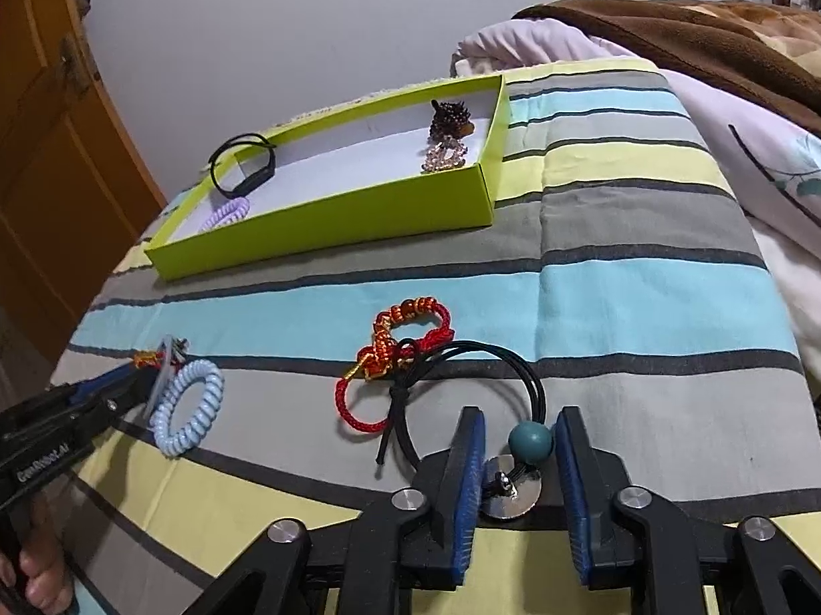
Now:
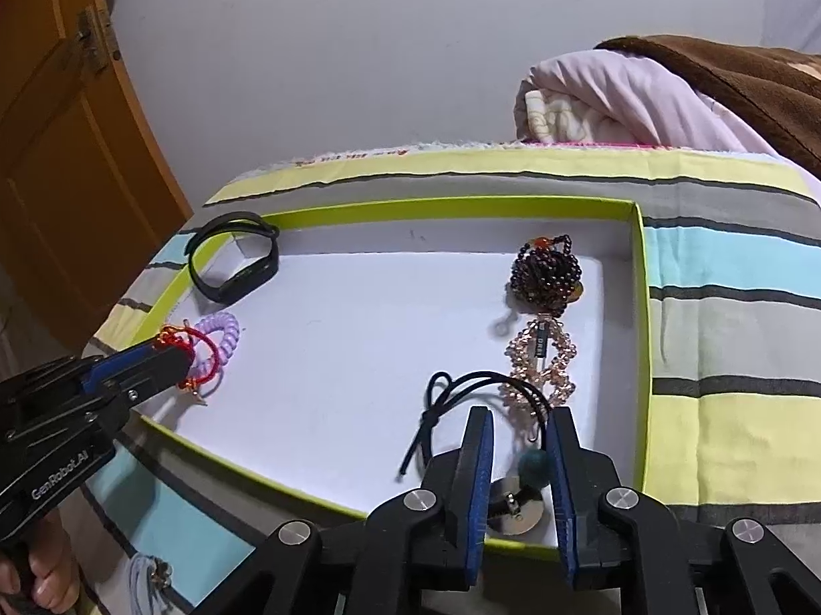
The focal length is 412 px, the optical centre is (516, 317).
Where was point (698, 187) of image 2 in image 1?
[565, 78]
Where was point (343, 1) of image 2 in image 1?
[293, 13]
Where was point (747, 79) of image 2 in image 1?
[631, 19]
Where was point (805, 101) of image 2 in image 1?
[682, 27]
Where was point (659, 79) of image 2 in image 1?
[555, 30]
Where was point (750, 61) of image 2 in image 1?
[637, 6]
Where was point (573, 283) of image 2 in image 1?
[466, 120]
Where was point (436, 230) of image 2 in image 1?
[384, 121]
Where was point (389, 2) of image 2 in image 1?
[334, 9]
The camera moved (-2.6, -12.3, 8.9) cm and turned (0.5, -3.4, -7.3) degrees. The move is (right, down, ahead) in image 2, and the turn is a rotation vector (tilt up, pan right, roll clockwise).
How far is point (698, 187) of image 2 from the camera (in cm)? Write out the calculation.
Match in image 1: (565, 78)
Lens distortion: too large to triangulate
Estimated depth ~ 23.3 cm
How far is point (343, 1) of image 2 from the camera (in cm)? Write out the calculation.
Match in image 1: (293, 13)
Lens distortion: too large to triangulate
Estimated depth ~ 79.1 cm
